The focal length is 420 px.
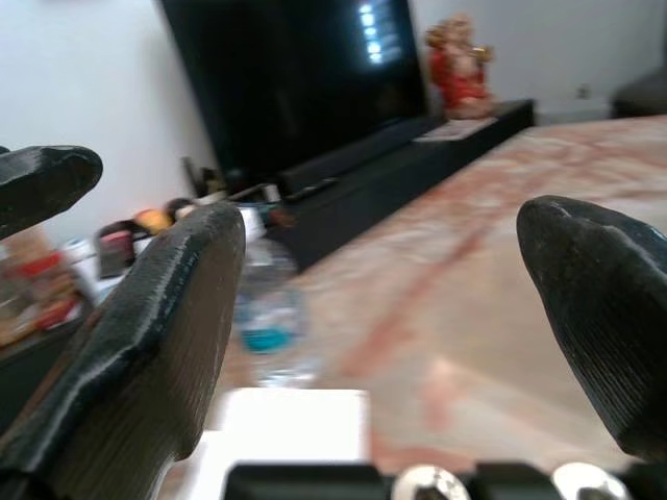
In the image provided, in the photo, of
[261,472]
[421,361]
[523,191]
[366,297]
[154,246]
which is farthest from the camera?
[523,191]

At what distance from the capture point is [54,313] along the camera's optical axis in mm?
953

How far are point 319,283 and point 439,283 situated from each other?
5.25 inches

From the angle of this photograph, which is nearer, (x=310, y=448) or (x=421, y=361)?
(x=310, y=448)

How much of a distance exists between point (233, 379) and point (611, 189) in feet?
1.51

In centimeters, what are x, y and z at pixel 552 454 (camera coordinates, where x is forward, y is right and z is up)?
(22.0, 11.7, -11.2)

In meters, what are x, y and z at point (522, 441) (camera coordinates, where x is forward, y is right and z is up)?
(0.232, 0.107, -0.110)

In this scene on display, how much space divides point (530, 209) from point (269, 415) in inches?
8.89

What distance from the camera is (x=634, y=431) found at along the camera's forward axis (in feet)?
0.22

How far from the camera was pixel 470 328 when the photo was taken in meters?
0.33

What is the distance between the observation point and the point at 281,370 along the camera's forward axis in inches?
11.93

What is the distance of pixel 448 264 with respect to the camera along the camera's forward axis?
429mm

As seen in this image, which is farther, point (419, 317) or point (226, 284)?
point (419, 317)

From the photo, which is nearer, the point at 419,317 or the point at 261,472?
the point at 261,472

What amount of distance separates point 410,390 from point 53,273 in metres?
1.05

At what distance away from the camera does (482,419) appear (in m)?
0.25

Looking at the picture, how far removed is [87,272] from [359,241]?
804 millimetres

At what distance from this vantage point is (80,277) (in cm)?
106.7

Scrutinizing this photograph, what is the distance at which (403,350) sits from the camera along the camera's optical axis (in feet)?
1.07

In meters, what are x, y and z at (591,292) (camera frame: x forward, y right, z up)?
(0.073, 0.046, -0.009)

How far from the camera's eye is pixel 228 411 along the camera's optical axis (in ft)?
0.90

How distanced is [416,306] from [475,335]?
0.07 m

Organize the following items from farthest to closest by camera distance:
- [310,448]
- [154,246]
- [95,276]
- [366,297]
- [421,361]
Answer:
[95,276] → [366,297] → [421,361] → [310,448] → [154,246]
